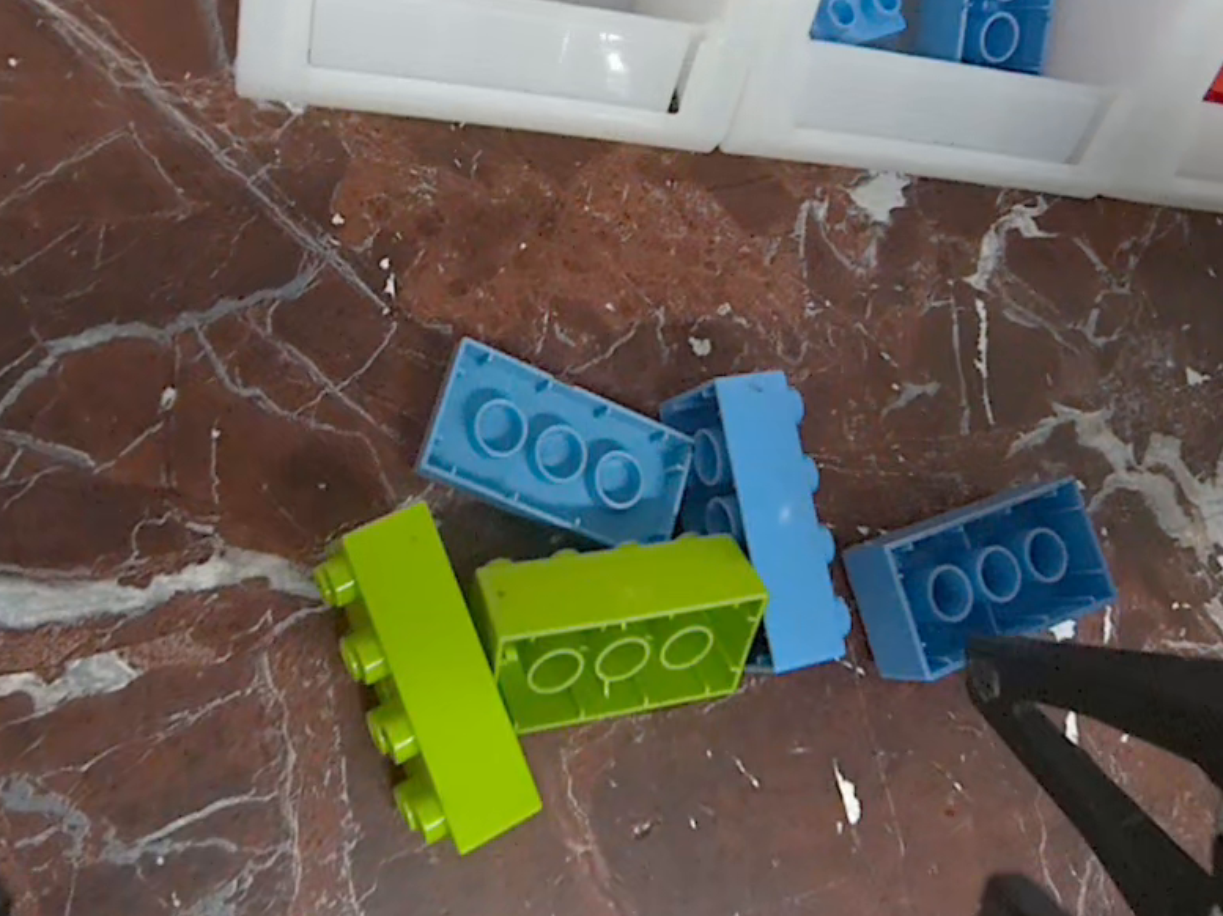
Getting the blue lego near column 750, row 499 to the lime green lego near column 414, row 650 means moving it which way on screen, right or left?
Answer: left
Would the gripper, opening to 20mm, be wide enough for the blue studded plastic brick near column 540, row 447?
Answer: no
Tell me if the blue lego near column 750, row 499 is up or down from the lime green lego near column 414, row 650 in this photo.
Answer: up
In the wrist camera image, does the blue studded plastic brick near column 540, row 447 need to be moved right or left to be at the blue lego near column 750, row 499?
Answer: right
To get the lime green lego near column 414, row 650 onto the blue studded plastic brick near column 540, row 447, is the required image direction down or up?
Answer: up
